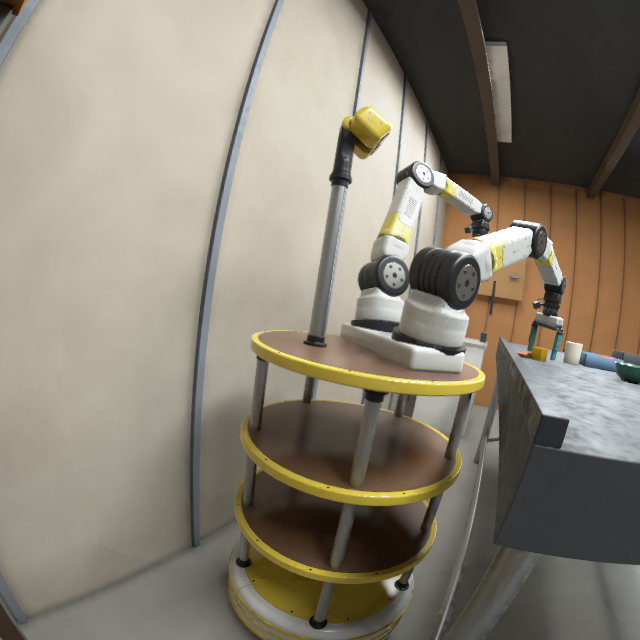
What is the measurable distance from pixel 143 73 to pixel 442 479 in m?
1.205

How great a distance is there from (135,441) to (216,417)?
328 mm

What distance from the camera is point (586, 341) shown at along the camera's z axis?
306.4cm

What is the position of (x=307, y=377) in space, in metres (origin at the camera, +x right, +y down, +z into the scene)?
(-0.039, 0.180, 1.029)

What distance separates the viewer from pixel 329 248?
29.29 inches

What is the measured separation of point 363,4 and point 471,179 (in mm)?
2919

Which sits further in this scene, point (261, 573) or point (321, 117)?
point (321, 117)

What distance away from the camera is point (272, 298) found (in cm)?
125.6

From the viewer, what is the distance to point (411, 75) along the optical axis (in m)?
2.128

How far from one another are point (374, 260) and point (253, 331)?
0.511m

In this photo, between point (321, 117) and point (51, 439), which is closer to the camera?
point (51, 439)

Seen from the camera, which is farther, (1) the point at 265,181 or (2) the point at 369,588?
(1) the point at 265,181

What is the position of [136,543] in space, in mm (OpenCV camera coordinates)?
(-599, 730, 797)

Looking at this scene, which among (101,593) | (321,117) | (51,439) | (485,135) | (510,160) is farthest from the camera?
(510,160)

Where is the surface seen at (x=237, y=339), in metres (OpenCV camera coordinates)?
(-0.285, 0.067, 1.124)

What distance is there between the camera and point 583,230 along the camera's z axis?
10.046 feet

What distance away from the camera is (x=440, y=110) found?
8.353 ft

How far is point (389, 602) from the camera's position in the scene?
2.268 feet

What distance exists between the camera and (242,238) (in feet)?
3.480

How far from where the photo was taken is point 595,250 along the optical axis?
2991mm

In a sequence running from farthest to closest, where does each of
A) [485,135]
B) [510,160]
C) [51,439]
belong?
[510,160] → [485,135] → [51,439]

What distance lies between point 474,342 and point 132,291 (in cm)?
266.5

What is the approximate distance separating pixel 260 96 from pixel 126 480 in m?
1.315
